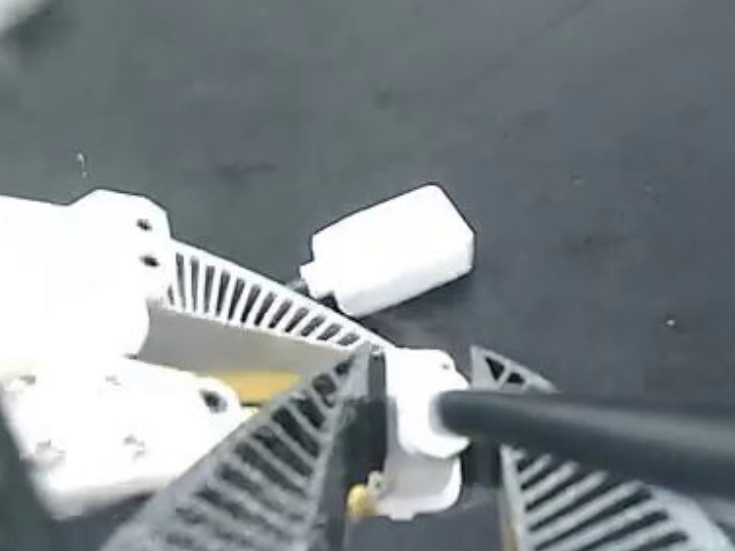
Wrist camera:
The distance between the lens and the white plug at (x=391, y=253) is 29.2 cm.
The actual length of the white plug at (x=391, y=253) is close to 5.7 cm.
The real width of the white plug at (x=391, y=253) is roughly 3.3 cm.
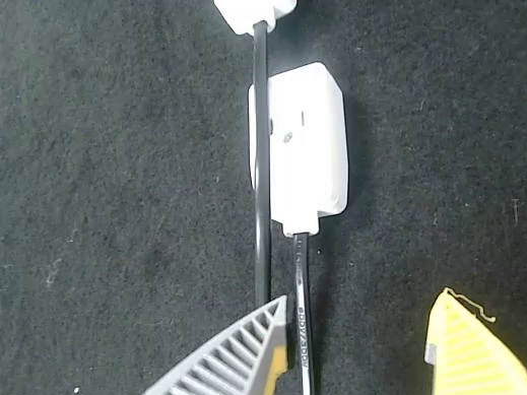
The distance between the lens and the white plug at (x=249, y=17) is 17.3 cm.
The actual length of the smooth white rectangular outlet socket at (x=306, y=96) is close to 5.5 cm.
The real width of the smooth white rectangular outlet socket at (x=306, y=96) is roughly 2.6 cm.
